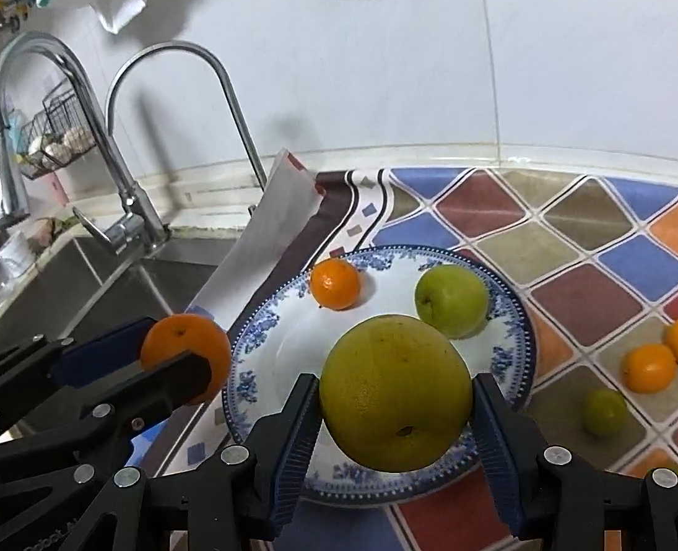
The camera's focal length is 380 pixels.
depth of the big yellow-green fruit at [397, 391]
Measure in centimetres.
The depth is 10.0 centimetres.
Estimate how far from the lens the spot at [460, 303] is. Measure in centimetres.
Around 22.7 centimetres.
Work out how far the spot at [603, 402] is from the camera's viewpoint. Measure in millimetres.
Somewhere near 160 millimetres.
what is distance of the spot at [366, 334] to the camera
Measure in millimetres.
About 113 millimetres from the camera.
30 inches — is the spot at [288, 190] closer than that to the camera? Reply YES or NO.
YES
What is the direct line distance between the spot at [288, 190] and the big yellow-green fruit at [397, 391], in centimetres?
32.5 centimetres
